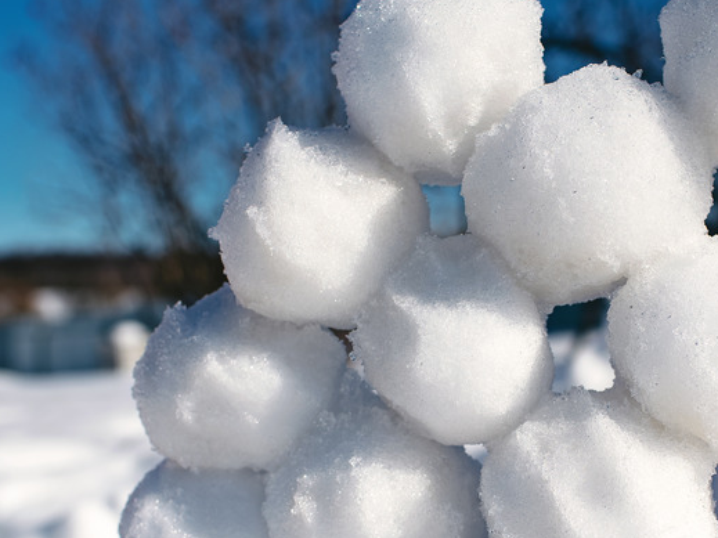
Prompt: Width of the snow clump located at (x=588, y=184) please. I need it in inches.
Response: 3.3 inches

